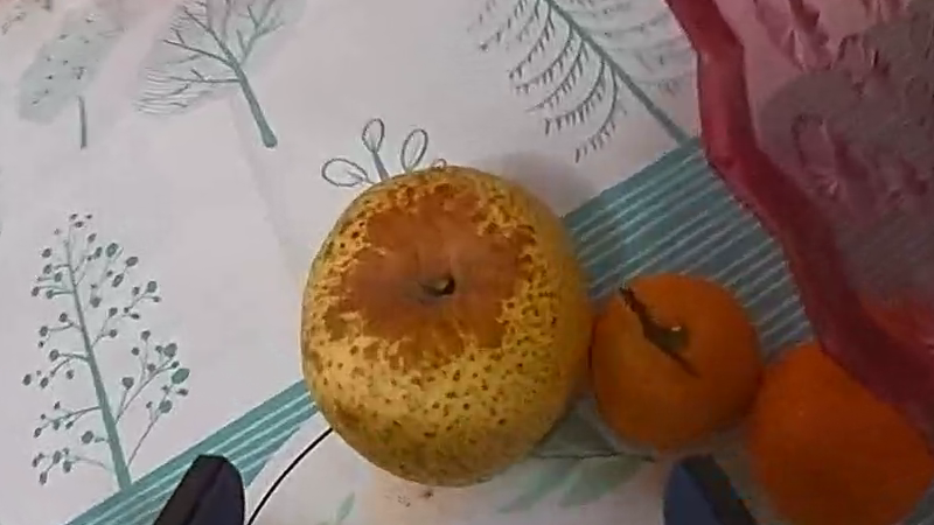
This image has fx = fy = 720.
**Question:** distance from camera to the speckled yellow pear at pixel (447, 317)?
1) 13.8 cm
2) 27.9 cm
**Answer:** 1) 13.8 cm

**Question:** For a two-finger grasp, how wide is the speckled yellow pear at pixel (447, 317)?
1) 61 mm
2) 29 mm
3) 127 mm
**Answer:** 1) 61 mm

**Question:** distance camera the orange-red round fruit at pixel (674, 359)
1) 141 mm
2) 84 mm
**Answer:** 1) 141 mm

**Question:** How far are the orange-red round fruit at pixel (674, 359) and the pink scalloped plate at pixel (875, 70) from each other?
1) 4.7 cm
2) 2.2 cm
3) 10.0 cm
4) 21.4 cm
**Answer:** 3) 10.0 cm

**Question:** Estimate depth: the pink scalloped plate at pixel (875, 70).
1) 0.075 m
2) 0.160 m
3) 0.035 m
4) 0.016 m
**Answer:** 2) 0.160 m

